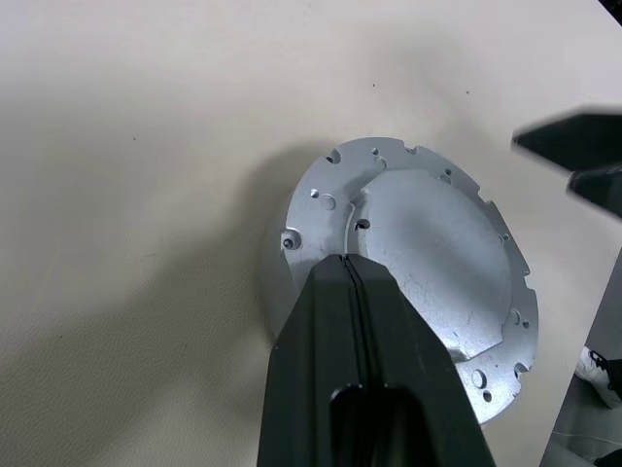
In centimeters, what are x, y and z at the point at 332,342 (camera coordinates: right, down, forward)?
(0.4, 1.7, 6.1)

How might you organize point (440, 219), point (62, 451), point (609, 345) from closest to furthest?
1. point (62, 451)
2. point (440, 219)
3. point (609, 345)

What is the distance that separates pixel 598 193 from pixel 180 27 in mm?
183

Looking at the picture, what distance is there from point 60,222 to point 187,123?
5.5 cm

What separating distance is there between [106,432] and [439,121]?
0.196 meters

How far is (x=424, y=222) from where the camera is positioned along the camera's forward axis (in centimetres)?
11.9

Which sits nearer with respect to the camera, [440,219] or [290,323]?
[290,323]

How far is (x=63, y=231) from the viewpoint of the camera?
0.354ft

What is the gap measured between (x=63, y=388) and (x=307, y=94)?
0.139 m

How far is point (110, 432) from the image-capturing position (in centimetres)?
9.7

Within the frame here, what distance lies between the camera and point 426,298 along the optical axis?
0.358 ft

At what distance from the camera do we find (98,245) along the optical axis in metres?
0.111

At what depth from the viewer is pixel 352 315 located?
67 millimetres

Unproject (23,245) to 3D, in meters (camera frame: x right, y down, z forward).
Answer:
(-0.077, 0.003, 0.102)

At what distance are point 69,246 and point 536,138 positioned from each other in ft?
0.576

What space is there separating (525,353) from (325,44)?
6.29 inches

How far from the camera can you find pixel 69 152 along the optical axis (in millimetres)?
117

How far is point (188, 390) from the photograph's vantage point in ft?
0.352

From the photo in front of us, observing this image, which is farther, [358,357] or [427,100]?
[427,100]

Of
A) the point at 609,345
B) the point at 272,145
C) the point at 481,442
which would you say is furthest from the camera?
the point at 609,345

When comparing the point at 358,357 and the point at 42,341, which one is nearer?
the point at 358,357

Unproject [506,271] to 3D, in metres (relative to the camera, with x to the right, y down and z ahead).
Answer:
(0.066, 0.012, 0.125)

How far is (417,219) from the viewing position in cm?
11.8
